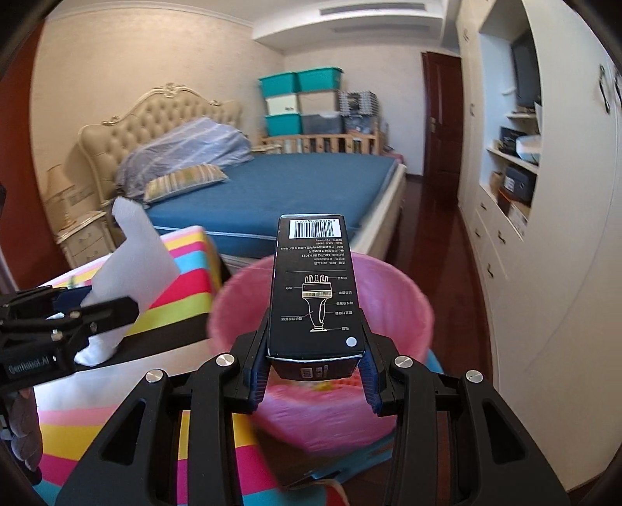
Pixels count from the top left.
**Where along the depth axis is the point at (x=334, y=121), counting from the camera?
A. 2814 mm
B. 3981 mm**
A

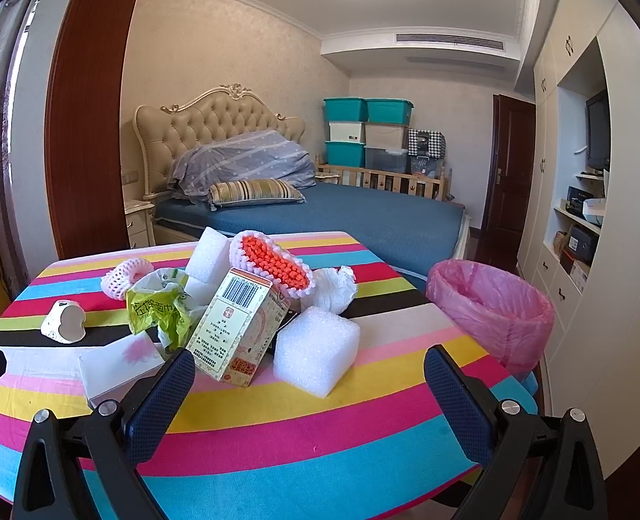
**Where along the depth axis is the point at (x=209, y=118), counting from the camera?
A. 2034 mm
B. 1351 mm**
A

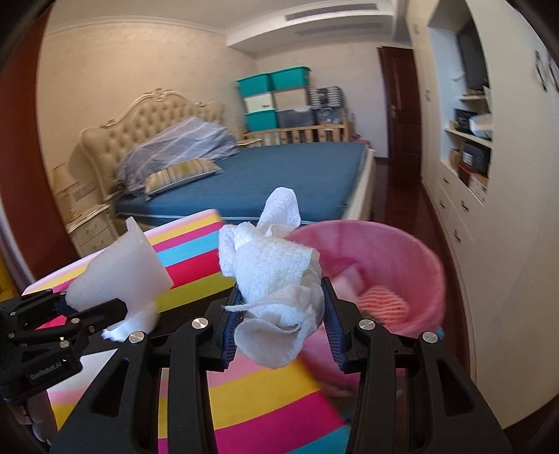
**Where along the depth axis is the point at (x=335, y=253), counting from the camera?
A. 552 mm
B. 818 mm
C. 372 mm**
C

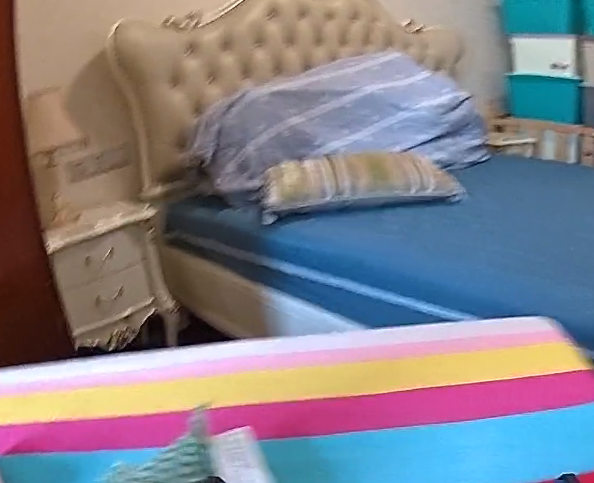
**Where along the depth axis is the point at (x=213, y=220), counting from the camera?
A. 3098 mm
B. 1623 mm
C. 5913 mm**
B

